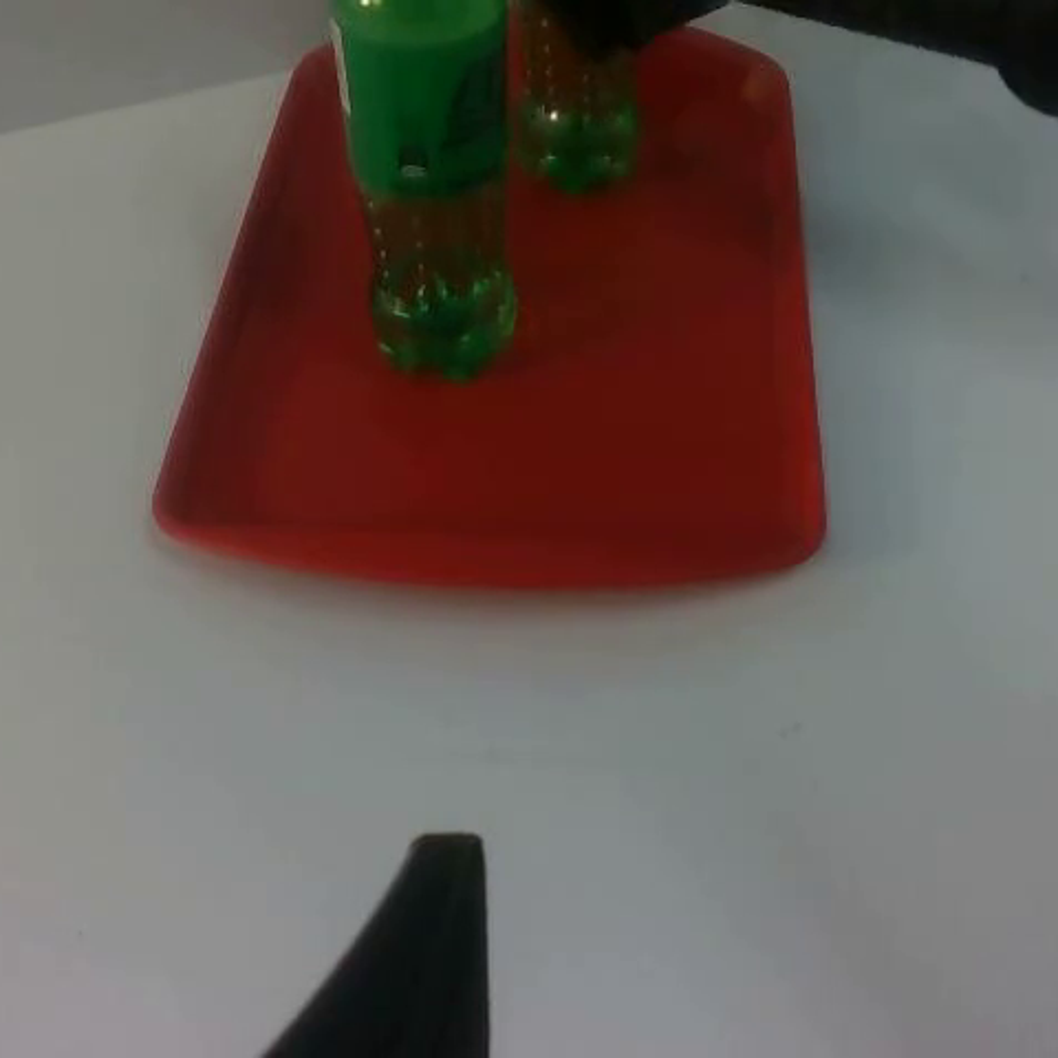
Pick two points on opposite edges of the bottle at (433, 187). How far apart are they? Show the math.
Real span ≈ 5.3 cm
Edges: (362, 190), (503, 185)
Span in the image = √((503 − 362)² + (190 − 185)²) = 141 px
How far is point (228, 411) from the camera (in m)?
0.552
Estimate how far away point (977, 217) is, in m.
0.643
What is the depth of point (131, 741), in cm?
46.1
